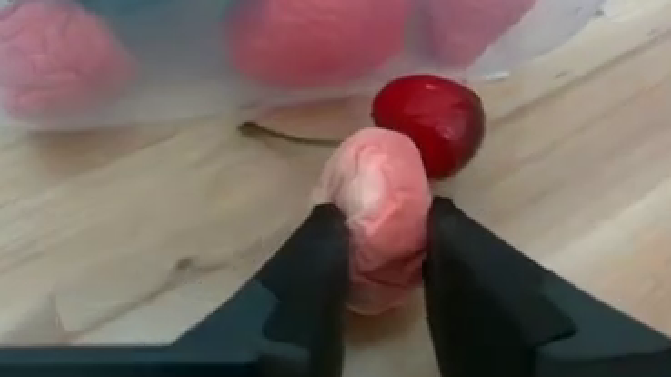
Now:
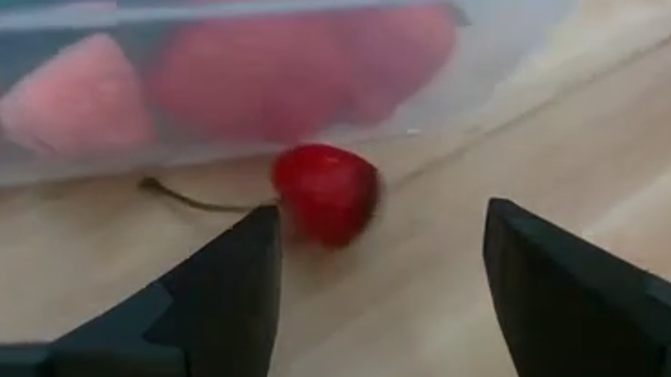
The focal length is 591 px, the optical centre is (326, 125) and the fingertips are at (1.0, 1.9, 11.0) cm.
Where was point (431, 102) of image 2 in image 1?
[516, 47]
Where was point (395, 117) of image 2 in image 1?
[483, 58]
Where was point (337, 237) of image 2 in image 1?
[440, 163]
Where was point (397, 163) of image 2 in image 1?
[491, 102]
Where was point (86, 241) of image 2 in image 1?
[195, 176]
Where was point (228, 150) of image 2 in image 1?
[320, 93]
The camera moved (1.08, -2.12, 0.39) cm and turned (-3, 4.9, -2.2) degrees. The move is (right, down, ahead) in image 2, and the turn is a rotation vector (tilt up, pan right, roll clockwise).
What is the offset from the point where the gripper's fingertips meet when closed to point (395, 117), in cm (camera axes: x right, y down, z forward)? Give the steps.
In image 1: (483, 58)
Lens distortion: small
Without the rotation = (483, 58) rotated by (3, -4.9, 2.2) degrees = (434, 33)
Disparity in y = 33 - 117 = -84 px
Pixels from centre = 33 - 125 = -92 px
Depth = (focal length · move down - pixels from centre · move ahead) / disparity = (591 · (-2.12) - (-92) · 0.39) / (-84) = (-1252.92 - (-35.88)) / (-84) = -1217.04 / (-84) = 14.5 cm
Right of the camera = (x - centre x) · depth / focal length = (395 - 326) · 14.5 / 591 = 1.7 cm
Down from the camera = (y - centre y) · depth / focal length = (117 - 125) · 14.5 / 591 = -0.2 cm
From the fingertips = (right, down, depth) - fingertips = (1.7, -0.2, 14.5) - (1.0, 1.9, 11.0) = (0.7, -2.1, 3.5) cm
Would the fingertips close on that exact spot? no
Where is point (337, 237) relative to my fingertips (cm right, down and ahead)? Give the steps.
In image 1: (440, 163)
Lens distortion: small
Without the rotation = (440, 163) rotated by (3, -4.9, 2.2) degrees = (387, 135)
Disparity in y = 135 - 237 = -102 px
Pixels from centre = 135 - 125 = 10 px
Depth = (focal length · move down - pixels from centre · move ahead) / disparity = (591 · (-2.12) - 10 · 0.39) / (-102) = (-1252.92 - 3.9) / (-102) = -1256.82 / (-102) = 12.3 cm
Right of the camera = (x - centre x) · depth / focal length = (337 - 326) · 12.3 / 591 = 0.2 cm
Down from the camera = (y - centre y) · depth / focal length = (237 - 125) · 12.3 / 591 = 2.3 cm
From the fingertips = (right, down, depth) - fingertips = (0.2, 2.3, 12.3) - (1.0, 1.9, 11.0) = (-0.8, 0.4, 1.3) cm
Would the fingertips close on that exact spot? maybe
